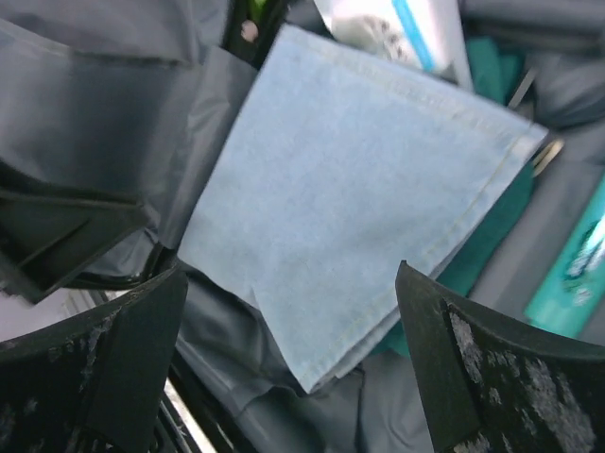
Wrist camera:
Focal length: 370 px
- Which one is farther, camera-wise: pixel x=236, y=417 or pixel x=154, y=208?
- Pixel x=154, y=208.
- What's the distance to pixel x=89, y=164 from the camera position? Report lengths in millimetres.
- Roughly 402 millimetres.
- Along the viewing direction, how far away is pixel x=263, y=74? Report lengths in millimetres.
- Roughly 345 millimetres.
